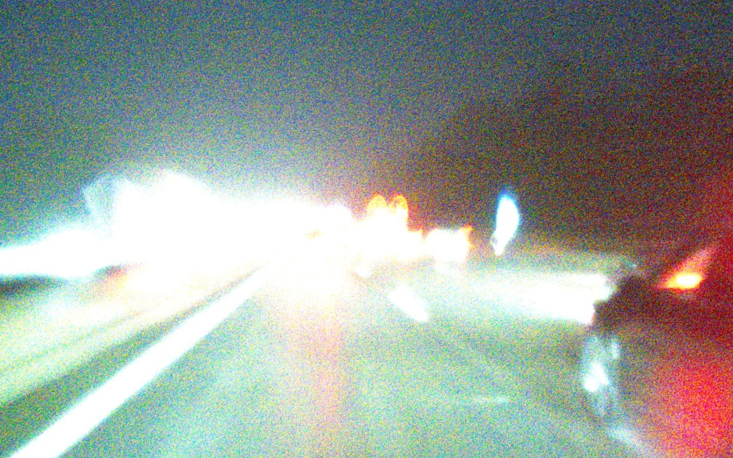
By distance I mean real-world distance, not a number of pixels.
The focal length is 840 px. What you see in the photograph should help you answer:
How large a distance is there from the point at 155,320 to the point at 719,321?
10.5 metres

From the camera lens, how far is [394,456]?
233 inches

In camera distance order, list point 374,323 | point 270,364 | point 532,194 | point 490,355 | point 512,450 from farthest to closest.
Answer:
point 532,194, point 374,323, point 490,355, point 270,364, point 512,450

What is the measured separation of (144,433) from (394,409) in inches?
87.4

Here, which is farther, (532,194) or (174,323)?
(532,194)

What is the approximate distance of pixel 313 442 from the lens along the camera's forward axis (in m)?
6.17

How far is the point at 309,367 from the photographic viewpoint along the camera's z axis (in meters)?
9.77

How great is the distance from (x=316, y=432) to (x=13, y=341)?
320cm

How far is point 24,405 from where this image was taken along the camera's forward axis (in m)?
7.43

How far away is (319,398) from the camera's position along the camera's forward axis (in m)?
8.01

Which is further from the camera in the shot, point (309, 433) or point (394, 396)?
point (394, 396)

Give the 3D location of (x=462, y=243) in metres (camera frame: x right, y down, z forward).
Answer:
(5.38, 0.79, 47.02)

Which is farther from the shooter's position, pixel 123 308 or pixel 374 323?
pixel 374 323

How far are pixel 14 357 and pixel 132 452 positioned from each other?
101 inches

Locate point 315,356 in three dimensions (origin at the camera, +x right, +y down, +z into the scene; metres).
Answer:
(-0.64, 1.54, 10.61)

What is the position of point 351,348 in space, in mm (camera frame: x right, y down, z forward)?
(-201, 1524, 11211)

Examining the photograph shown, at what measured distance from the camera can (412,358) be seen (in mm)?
10414

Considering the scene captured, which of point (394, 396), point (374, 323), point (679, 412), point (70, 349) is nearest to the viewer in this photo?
point (679, 412)

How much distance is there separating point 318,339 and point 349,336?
50 cm

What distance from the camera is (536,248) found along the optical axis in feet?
216

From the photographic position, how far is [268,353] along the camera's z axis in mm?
10826

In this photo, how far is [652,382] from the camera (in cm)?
578

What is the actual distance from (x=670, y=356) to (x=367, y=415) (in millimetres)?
2598
